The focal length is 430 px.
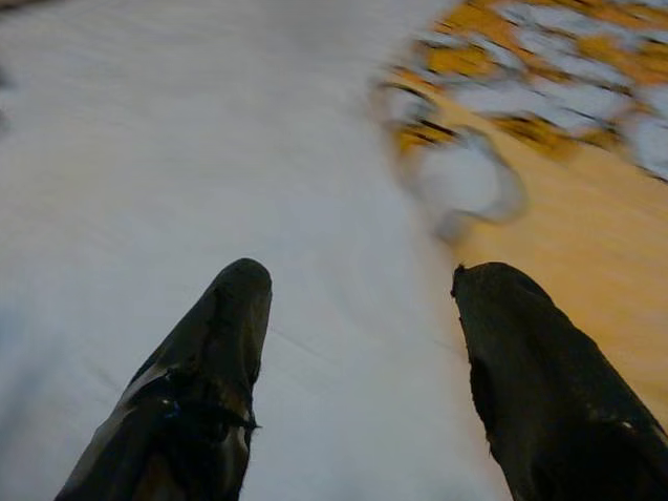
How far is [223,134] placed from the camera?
46.5cm

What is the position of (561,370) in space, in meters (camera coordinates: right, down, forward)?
(0.034, 0.018, 0.064)

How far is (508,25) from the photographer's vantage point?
2.278 feet

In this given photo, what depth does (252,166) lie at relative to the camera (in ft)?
1.382

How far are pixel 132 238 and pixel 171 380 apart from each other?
0.319 m

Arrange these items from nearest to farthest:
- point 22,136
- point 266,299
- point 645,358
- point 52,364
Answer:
point 266,299 < point 645,358 < point 52,364 < point 22,136

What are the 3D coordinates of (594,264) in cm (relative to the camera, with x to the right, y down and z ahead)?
(16.9, 0.9, 27.8)

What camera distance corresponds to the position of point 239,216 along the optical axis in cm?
36.9

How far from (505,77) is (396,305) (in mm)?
405

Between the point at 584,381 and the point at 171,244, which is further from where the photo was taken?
the point at 171,244

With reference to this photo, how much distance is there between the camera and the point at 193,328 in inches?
2.86

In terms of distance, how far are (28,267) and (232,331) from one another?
33.1cm

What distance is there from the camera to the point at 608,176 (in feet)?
1.298

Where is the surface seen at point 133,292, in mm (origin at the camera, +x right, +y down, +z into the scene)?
(-146, 31, 310)

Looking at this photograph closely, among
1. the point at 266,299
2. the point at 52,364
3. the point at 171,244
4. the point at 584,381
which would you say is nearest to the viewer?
the point at 584,381

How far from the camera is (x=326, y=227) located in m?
0.359

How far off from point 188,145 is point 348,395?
0.319m

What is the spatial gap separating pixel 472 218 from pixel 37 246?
34.1 centimetres

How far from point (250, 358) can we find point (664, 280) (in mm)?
287

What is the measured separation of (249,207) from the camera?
378 millimetres

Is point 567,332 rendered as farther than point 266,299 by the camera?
No

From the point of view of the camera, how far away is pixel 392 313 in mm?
296

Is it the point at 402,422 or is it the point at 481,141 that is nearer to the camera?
the point at 402,422
